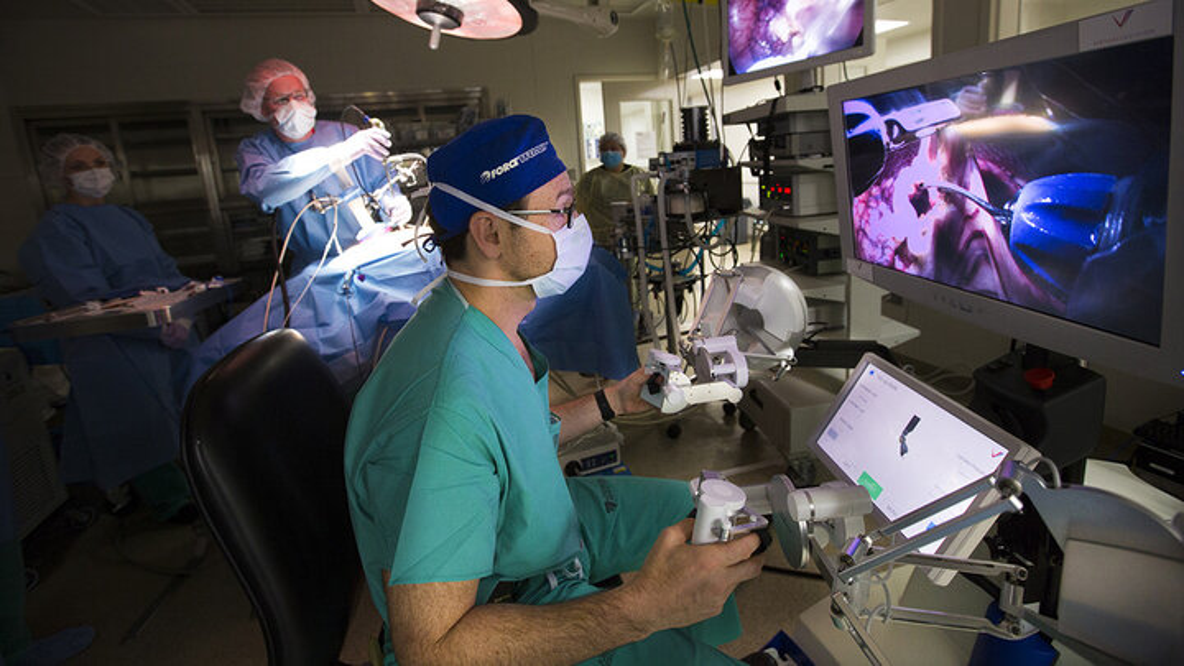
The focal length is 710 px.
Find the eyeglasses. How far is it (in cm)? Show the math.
Pixel: (550, 212)
Edge pixels: (507, 211), (571, 214)
Size in pixels = sqrt((571 - 507)^2 + (214 - 211)^2) = 64 px
Actual size: about 8.8 cm
Distance = focal length * actual size / size in pixels = 710 * 8.8 / 64 = 97.6 cm
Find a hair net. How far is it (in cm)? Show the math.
Pixel: (490, 168)
Edge pixels: (430, 203), (546, 135)
Size in pixels = sqrt((546 - 430)^2 + (203 - 135)^2) = 134 px
Actual size: about 17.1 cm
Distance = focal length * actual size / size in pixels = 710 * 17.1 / 134 = 90.6 cm
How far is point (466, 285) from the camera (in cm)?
92.3
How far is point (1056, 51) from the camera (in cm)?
72.0
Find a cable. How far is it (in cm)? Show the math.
Pixel: (280, 262)
Edge pixels: (263, 331), (313, 199)
Size in pixels = sqrt((313 - 263)^2 + (331 - 199)^2) = 141 px
Actual size: about 33.2 cm
Distance = focal length * actual size / size in pixels = 710 * 33.2 / 141 = 167.2 cm
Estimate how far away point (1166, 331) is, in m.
0.68
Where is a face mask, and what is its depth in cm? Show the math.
Pixel: (564, 250)
Edge pixels: (433, 186), (586, 267)
Size in pixels = sqrt((586 - 433)^2 + (267 - 186)^2) = 173 px
Actual size: about 24.7 cm
Distance = focal length * actual size / size in pixels = 710 * 24.7 / 173 = 101.4 cm
